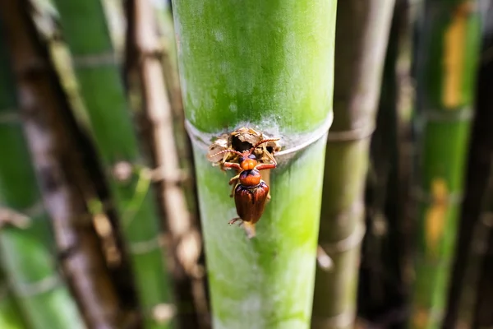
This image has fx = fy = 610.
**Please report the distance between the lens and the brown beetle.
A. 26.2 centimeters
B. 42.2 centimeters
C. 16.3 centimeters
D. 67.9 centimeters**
A

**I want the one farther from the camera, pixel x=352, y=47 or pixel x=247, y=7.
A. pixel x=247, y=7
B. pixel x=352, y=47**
B

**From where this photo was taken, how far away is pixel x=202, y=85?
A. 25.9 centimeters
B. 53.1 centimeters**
A

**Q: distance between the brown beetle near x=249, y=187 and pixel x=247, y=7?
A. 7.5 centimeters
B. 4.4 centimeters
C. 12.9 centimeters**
A

